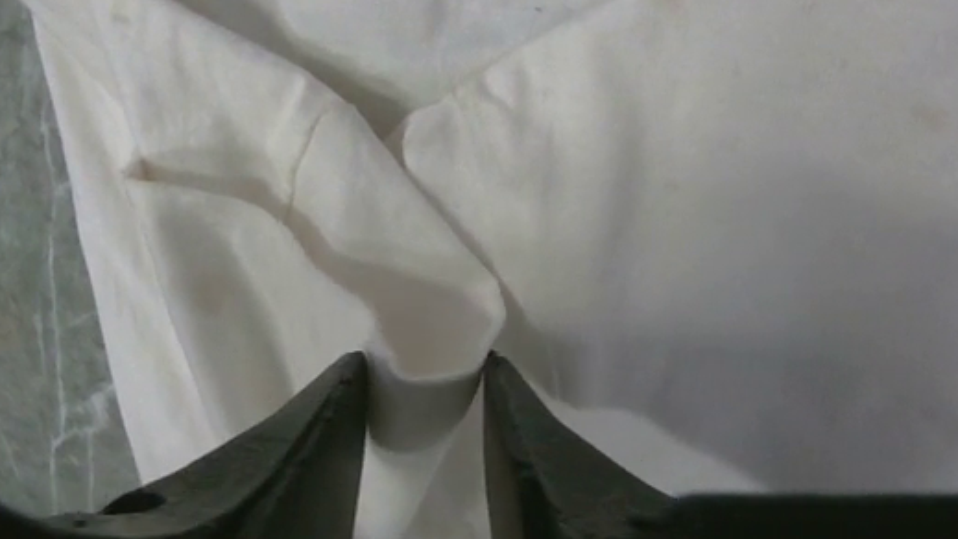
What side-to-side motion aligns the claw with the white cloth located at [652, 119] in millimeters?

Right by 41 millimeters

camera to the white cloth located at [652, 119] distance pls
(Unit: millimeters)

126 millimeters

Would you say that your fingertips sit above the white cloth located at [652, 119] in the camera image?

No

